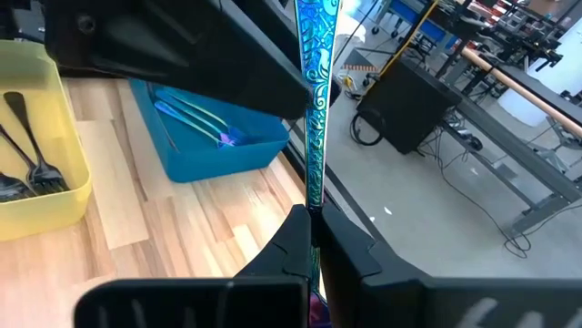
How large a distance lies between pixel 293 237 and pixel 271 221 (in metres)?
0.352

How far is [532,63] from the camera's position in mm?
2513

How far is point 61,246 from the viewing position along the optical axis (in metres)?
0.297

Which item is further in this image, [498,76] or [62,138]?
[498,76]

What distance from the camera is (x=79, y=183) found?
1.128 ft

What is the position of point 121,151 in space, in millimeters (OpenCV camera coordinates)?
(-229, -19, 403)

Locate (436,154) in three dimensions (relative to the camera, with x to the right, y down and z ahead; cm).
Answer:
(132.7, -10.1, 263.6)

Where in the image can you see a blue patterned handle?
[316,108]

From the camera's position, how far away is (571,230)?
8.967ft

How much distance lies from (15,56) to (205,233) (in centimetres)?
34.1

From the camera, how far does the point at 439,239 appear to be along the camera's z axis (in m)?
1.909

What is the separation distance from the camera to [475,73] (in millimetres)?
2559

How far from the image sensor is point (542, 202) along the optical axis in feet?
7.180

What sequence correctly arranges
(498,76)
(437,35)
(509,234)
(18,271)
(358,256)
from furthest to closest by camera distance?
1. (437,35)
2. (509,234)
3. (498,76)
4. (18,271)
5. (358,256)

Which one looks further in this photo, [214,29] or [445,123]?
[445,123]

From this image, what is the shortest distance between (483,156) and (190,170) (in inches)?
112.79

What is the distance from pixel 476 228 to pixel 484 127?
0.754 meters

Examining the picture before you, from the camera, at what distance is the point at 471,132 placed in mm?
2574
